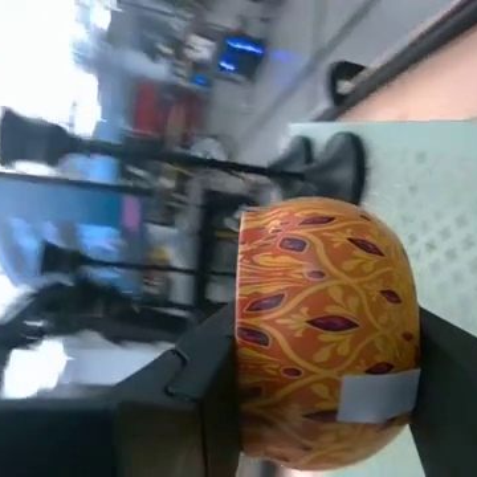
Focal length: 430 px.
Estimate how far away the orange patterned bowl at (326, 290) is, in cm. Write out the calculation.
Actual size ≈ 3.5 cm
Edges: (236, 333), (418, 333)
Apparent size = 418 − 236 = 182 px
Depth = focal length × actual size ÷ apparent size = 430 × 3.5 ÷ 182 = 8.3 cm
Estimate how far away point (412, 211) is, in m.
0.217
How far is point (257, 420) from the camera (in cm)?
8.0
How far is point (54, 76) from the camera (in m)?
3.570
